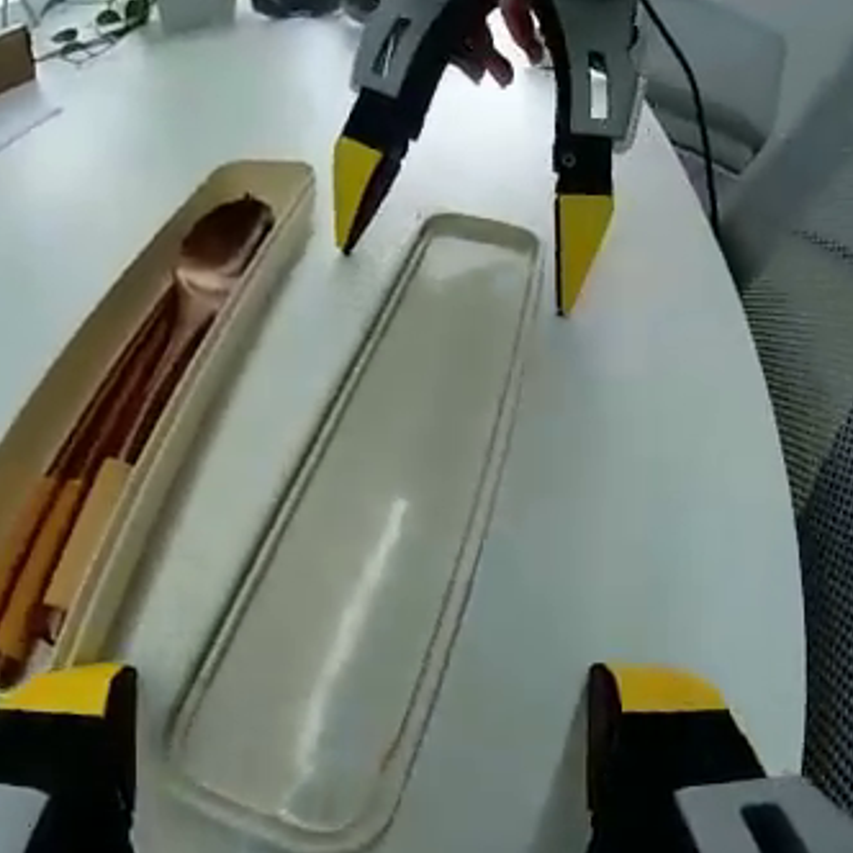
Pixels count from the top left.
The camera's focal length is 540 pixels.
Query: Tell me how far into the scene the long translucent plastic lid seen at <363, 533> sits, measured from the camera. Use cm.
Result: 14.4 centimetres
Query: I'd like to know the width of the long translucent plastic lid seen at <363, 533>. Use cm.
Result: 5.5 centimetres
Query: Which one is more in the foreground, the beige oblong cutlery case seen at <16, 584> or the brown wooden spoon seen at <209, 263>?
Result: The beige oblong cutlery case
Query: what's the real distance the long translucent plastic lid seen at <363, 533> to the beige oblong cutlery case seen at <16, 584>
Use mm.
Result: 98 millimetres
